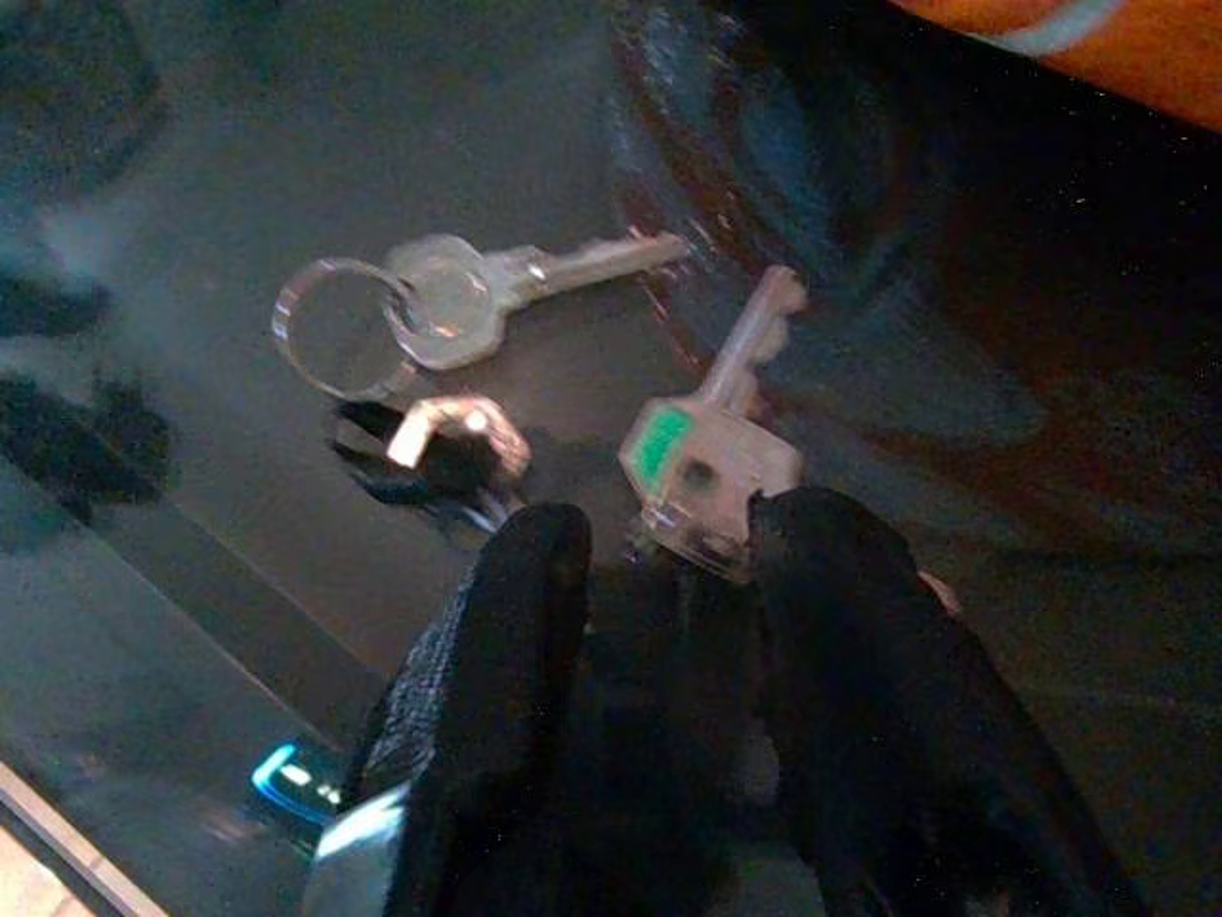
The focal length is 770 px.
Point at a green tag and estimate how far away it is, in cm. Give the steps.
Location: (669, 430)
Endpoints: (641, 476), (678, 410)
Span in pixels = √((678 - 641)² + (476 - 410)²) = 76 px
Actual span ≈ 1.3 cm
Distance = focal length · actual span / span in pixels = 770 · 1.3 / 76 = 13.2 cm
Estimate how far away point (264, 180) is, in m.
0.15
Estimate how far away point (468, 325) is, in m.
0.14
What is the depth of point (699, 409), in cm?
12.8
